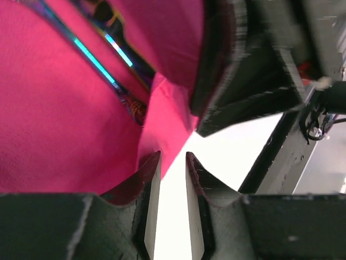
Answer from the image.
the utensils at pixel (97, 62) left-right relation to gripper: left
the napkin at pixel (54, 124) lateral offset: left: 72 mm
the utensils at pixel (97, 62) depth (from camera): 137 mm
